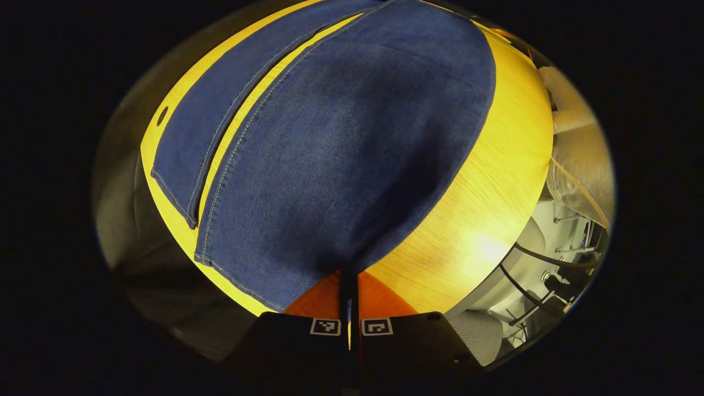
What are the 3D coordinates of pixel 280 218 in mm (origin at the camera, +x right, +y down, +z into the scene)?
(-56, 15, 130)

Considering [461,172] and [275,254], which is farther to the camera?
[275,254]

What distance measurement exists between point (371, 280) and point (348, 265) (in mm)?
24

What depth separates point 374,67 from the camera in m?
0.101

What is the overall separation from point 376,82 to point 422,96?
0.037 m

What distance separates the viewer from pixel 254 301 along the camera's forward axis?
0.152m

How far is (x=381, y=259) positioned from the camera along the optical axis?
0.412ft

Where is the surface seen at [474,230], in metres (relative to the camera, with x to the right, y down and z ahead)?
(0.099, 0.027, 0.115)

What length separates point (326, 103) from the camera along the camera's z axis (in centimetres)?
11.2

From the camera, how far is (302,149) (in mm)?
120

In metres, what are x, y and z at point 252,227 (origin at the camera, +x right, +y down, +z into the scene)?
(-0.087, 0.026, 0.135)

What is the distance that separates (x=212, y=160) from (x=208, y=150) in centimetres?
1.3

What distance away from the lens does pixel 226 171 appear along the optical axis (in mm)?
132

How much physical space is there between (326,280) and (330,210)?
59 millimetres

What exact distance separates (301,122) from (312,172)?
0.149 feet

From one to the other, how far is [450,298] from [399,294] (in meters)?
0.055

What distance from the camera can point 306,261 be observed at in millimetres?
133

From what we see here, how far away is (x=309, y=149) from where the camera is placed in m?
0.119

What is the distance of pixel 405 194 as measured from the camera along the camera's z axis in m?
0.117

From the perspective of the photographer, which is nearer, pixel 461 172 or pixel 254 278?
pixel 461 172

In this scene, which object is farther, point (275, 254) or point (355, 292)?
point (275, 254)
